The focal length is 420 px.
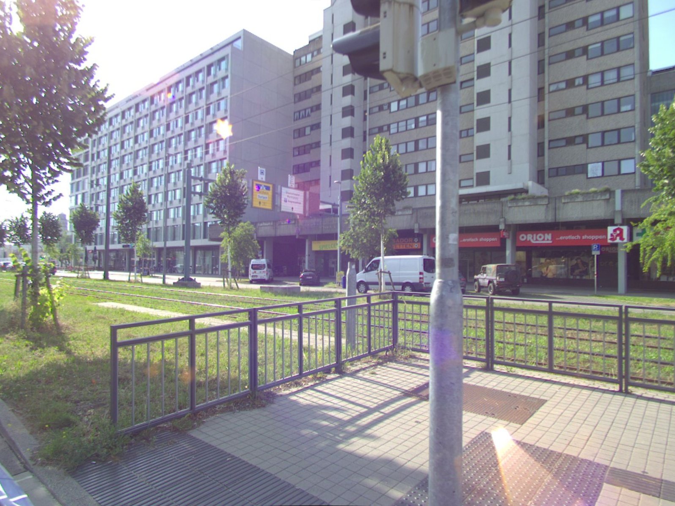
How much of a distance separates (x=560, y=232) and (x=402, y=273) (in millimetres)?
14210

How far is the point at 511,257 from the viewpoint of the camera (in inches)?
1316

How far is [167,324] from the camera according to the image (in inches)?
376

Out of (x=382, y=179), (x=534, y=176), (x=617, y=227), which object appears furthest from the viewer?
(x=534, y=176)

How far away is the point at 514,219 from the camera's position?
3191cm

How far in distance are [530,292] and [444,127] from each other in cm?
3249

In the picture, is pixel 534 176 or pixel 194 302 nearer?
pixel 194 302

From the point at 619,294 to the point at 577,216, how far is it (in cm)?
574

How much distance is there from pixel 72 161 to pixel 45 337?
3.80m

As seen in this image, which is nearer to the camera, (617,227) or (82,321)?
(82,321)

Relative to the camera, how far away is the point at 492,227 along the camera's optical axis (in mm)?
32859

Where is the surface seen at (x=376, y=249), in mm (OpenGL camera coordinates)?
(3114, 297, -34306)

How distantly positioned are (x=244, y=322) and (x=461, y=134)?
8.82 metres

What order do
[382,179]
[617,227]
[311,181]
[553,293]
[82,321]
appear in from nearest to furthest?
[82,321]
[382,179]
[553,293]
[617,227]
[311,181]

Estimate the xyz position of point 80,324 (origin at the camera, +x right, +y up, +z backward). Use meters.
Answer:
(-5.88, -1.60, -9.36)

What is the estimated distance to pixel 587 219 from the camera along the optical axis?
29006mm

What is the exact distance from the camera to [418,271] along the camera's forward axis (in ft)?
79.0

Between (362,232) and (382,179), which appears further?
(362,232)

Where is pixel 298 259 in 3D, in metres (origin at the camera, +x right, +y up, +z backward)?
(-5.18, -0.89, -55.80)

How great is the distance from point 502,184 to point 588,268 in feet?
37.8

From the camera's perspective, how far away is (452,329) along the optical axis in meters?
10.1

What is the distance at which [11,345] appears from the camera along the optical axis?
22.6 ft

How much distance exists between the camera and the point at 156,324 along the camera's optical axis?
9608mm
